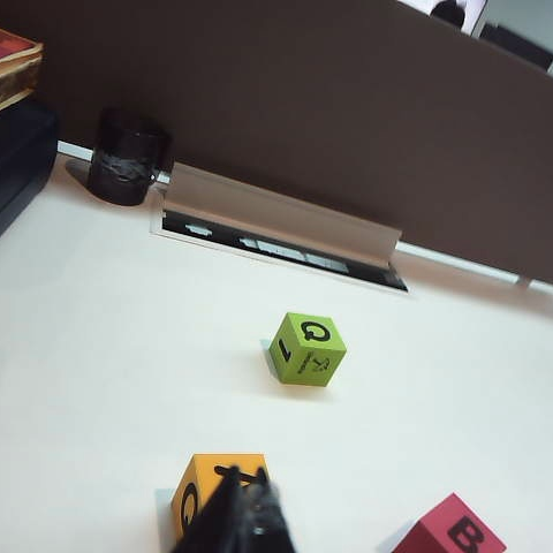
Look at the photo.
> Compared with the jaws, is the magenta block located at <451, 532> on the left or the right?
right
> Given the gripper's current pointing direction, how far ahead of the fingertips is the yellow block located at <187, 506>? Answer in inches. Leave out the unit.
6.1
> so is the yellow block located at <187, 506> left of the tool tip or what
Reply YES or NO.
YES
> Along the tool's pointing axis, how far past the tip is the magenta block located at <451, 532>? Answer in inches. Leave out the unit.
6.7
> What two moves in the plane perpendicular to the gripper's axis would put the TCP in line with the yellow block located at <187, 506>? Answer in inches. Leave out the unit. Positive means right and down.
(-2.4, 8.2)
